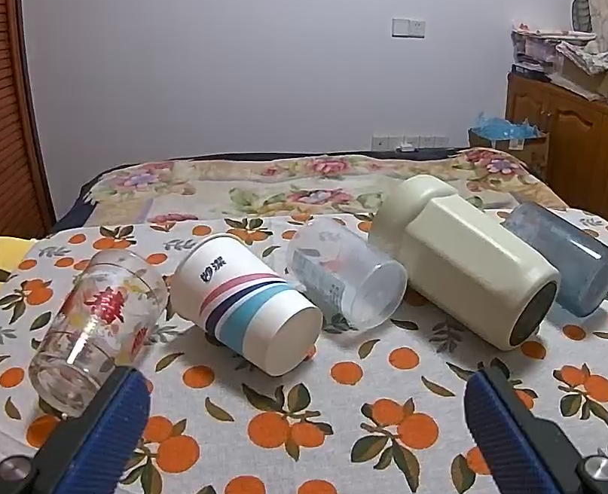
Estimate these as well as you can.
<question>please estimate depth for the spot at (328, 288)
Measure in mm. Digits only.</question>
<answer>326</answer>
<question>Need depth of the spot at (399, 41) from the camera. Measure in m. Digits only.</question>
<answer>2.080</answer>
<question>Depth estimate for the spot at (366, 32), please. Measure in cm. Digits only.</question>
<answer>204.8</answer>
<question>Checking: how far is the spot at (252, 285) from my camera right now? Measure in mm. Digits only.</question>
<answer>281</answer>
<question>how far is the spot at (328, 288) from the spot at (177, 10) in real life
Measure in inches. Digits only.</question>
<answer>79.7</answer>
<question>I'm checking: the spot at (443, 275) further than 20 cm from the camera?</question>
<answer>Yes</answer>
